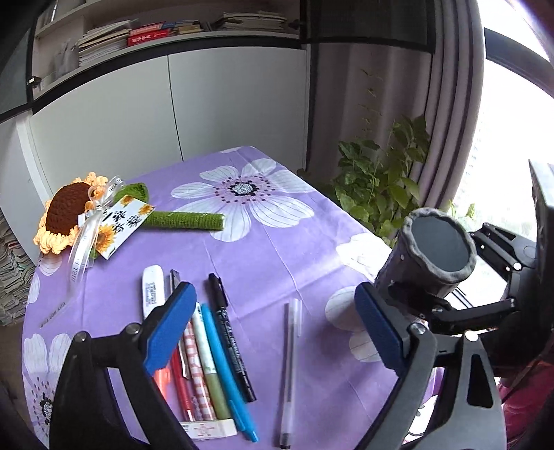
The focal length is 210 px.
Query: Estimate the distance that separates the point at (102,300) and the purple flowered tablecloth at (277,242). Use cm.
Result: 24.3 cm
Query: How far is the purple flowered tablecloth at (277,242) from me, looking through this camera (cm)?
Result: 26.7 cm
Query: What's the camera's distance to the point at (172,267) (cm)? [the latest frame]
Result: 23.3 cm
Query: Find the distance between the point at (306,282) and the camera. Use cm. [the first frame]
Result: 22.2 cm
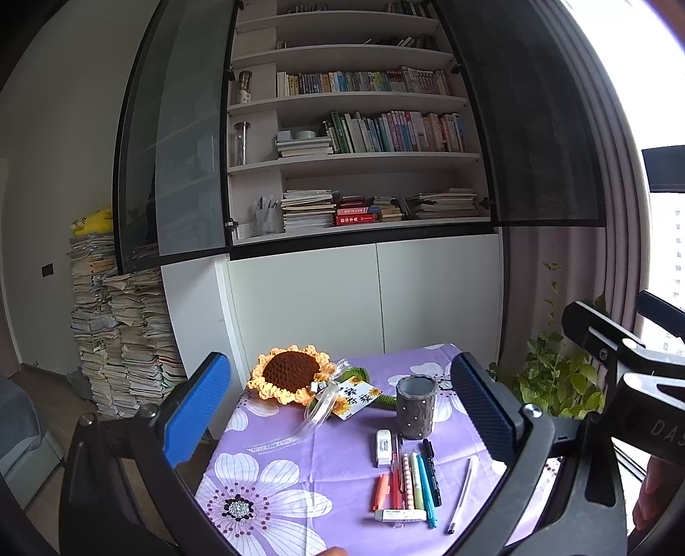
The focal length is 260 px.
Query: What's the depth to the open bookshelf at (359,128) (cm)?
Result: 95.3 cm
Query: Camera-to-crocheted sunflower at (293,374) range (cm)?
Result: 53.3 cm
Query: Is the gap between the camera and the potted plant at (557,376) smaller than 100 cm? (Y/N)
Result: Y
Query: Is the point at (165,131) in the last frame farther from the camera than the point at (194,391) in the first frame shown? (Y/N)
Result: Y
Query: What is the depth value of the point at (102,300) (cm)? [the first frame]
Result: 18.4 cm
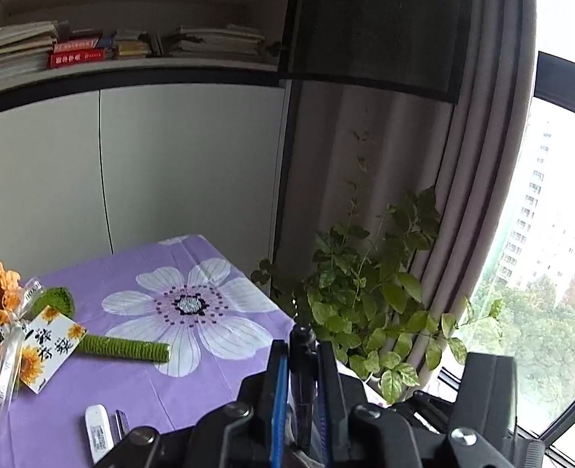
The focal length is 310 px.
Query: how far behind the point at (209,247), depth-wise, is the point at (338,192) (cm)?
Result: 30.1 cm
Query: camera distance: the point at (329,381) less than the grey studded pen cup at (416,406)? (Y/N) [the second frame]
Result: N
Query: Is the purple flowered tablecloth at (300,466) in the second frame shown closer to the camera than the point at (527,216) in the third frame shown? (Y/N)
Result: Y
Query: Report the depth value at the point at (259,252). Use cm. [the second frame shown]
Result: 87.1 cm
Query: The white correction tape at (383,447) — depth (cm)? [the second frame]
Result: 35.3 cm
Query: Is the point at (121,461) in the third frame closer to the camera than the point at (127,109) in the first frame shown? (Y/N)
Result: Y
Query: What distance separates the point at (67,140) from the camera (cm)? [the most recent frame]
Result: 53.3 cm
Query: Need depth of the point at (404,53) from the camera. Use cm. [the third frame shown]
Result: 56.9 cm
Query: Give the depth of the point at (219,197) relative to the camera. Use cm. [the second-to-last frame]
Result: 80.4 cm
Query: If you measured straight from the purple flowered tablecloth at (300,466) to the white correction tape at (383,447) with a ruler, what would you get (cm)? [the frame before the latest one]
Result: 13.6 cm
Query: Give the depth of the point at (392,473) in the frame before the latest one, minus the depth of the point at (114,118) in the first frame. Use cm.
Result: -12.9 cm
